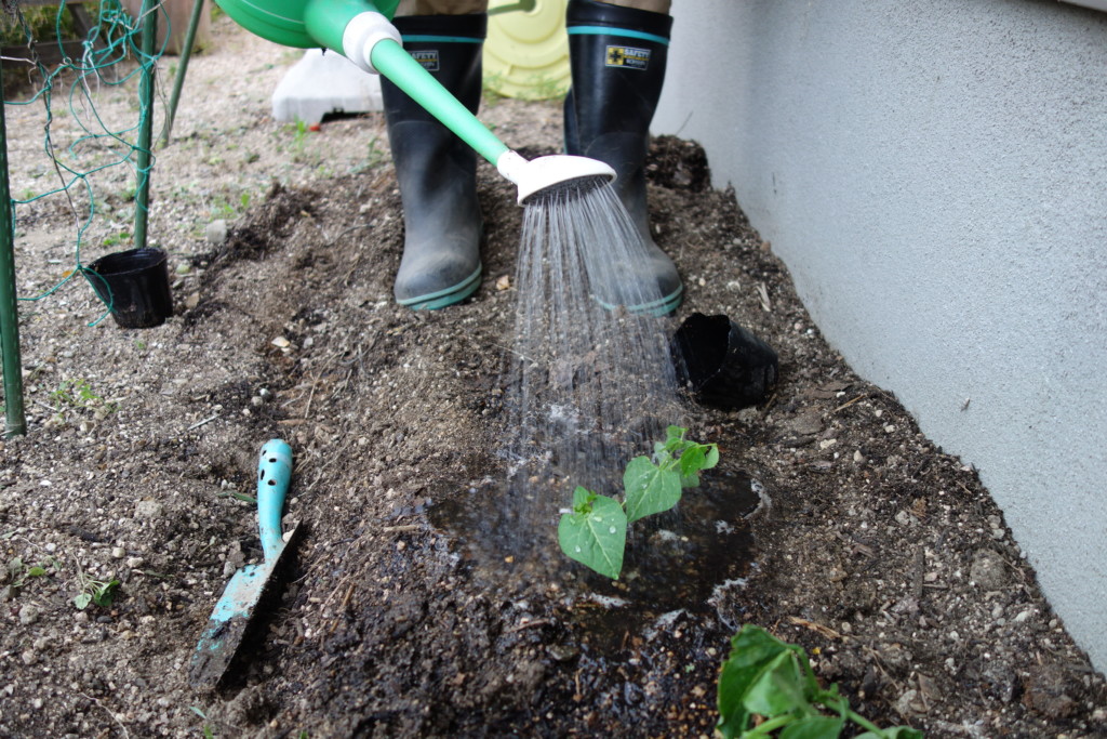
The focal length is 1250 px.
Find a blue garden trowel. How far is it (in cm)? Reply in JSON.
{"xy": [248, 576], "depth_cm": 106.5}
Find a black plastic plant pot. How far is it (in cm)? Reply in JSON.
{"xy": [723, 363], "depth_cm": 120.5}
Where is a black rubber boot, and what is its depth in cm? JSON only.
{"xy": [436, 166], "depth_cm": 140.5}
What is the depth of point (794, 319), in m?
1.357
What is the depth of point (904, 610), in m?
1.022
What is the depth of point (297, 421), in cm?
125.9
